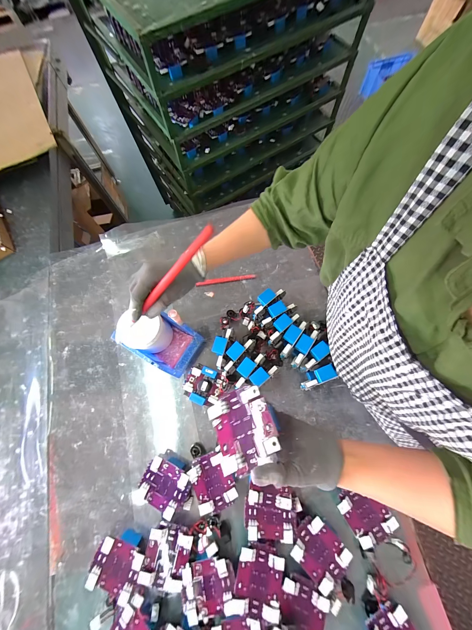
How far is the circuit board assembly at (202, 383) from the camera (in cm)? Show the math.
Endpoints: (186, 376), (223, 392)
Actual size ≈ 9.8 cm
Apparent size = √((223 - 186)² + (392 - 376)²) = 40 px
Focal length ≈ 220 px
Distance from the camera = focal length · actual size / apparent size = 220 · 9.8 / 40 = 53.9 cm
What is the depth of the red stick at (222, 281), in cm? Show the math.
Endpoints: (195, 284), (256, 276)
Actual size ≈ 17.2 cm
Apparent size = √((256 - 195)² + (284 - 276)²) = 62 px
Distance from the camera = focal length · actual size / apparent size = 220 · 17.2 / 62 = 61.0 cm
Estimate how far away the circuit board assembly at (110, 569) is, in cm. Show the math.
Endpoints: (135, 532), (108, 598)
Actual size ≈ 14.1 cm
Apparent size = √((135 - 108)² + (598 - 532)²) = 71 px
Distance from the camera = focal length · actual size / apparent size = 220 · 14.1 / 71 = 43.7 cm
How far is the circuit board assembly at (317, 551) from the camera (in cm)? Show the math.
Endpoints: (300, 522), (345, 578)
Actual size ≈ 13.9 cm
Apparent size = √((345 - 300)² + (578 - 522)²) = 72 px
Distance from the camera = focal length · actual size / apparent size = 220 · 13.9 / 72 = 42.5 cm
